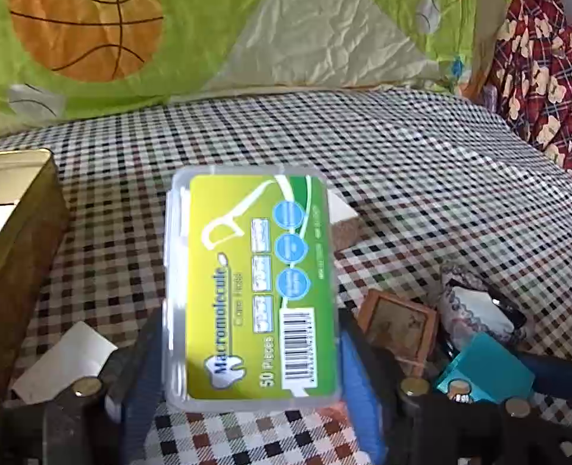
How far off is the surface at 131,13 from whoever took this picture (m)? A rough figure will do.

0.28

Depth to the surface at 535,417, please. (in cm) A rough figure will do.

6

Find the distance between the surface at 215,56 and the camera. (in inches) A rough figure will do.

14

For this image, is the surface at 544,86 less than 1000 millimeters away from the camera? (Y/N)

Y

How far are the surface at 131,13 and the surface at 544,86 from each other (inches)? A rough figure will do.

32

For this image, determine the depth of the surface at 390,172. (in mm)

324

